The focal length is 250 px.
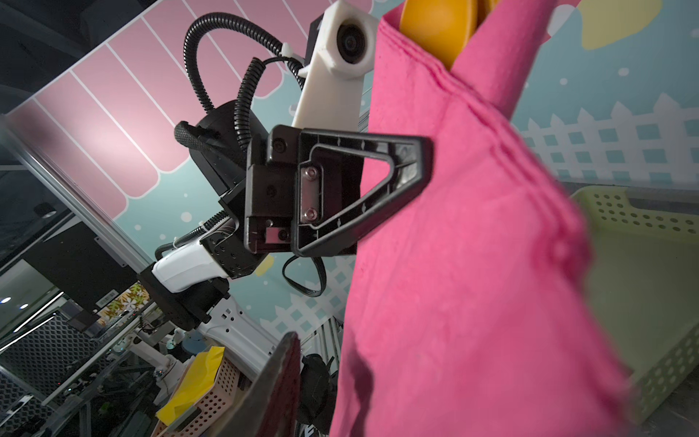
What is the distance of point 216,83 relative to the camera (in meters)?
0.66

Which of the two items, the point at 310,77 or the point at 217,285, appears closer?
the point at 310,77

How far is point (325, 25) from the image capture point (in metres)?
0.14

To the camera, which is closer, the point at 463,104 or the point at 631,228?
the point at 463,104

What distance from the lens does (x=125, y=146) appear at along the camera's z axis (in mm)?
639

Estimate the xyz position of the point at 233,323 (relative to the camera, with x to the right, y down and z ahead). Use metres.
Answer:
(-0.193, 0.189, 0.430)

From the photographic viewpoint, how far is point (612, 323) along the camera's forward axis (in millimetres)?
347

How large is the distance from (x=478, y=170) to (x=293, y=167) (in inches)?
4.11

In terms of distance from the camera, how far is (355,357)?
0.09 meters

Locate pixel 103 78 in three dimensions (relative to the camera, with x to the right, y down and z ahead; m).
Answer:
(-0.602, -0.307, 0.611)

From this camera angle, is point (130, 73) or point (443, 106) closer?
point (443, 106)

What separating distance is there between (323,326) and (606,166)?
0.83m

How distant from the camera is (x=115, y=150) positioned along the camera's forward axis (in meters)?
0.64

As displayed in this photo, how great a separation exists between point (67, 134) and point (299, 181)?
84.2cm

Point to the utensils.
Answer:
[435, 26]

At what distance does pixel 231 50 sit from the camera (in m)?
0.65

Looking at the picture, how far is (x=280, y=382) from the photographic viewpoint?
0.208ft

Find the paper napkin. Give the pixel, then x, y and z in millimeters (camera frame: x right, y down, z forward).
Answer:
(472, 246), at (26, 7, 50)

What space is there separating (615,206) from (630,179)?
0.628 ft
